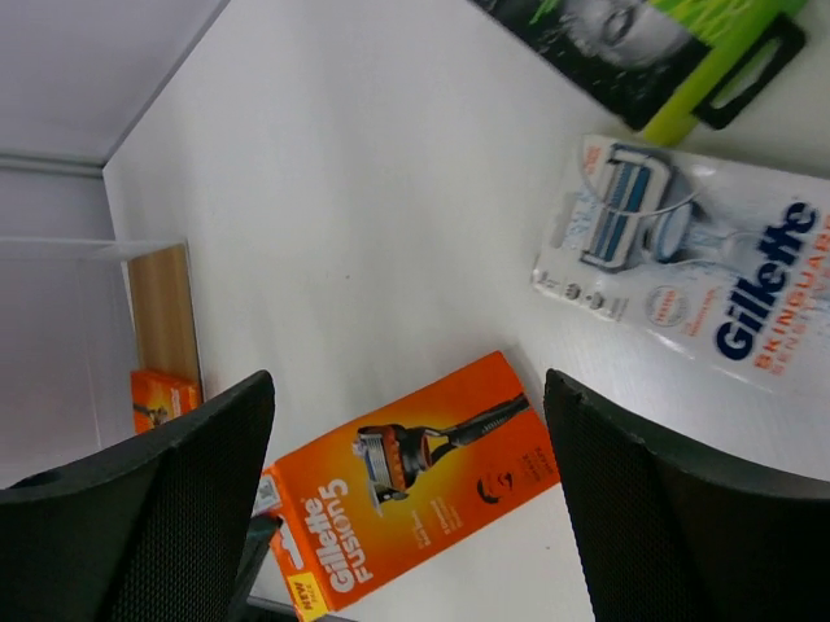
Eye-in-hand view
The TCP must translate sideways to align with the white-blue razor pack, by 158 millimetres right.
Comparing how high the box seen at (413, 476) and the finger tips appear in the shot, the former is lower.
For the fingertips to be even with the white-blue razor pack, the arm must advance 120 millimetres.
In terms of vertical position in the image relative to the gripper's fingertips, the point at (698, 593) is further down.
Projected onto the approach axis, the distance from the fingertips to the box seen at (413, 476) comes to 53 millimetres.
